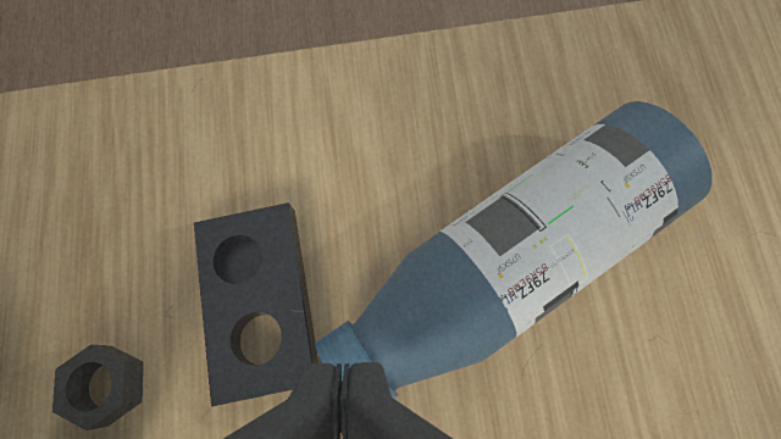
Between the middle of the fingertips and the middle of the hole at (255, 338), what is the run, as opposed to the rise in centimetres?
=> 4.2 cm
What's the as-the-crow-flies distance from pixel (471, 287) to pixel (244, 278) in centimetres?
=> 9.4 cm
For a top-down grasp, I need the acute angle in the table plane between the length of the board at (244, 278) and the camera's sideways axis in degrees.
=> 79 degrees
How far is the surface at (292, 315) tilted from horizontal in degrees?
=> 0 degrees
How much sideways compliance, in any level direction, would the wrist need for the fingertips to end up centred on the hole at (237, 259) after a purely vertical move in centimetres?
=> 6.7 cm
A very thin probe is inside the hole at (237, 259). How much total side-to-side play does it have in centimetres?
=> 1.9 cm
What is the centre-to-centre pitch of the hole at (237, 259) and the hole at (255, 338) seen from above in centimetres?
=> 3.1 cm
